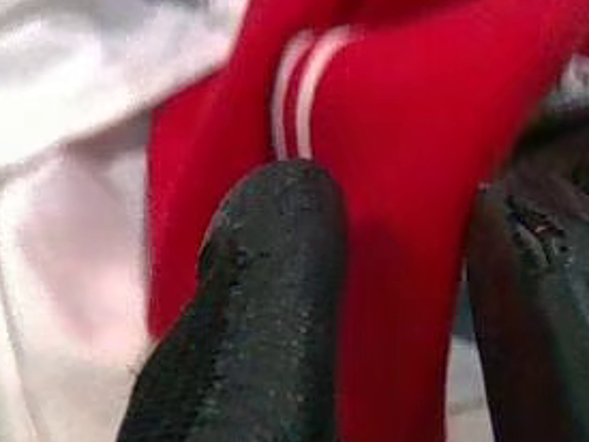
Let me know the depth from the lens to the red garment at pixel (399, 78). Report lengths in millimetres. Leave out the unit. 121
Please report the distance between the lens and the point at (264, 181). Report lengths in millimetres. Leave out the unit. 88
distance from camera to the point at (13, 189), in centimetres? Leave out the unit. 20.2
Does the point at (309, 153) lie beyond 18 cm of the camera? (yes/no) no
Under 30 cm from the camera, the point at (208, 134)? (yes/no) yes
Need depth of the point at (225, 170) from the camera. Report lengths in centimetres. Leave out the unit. 15.4
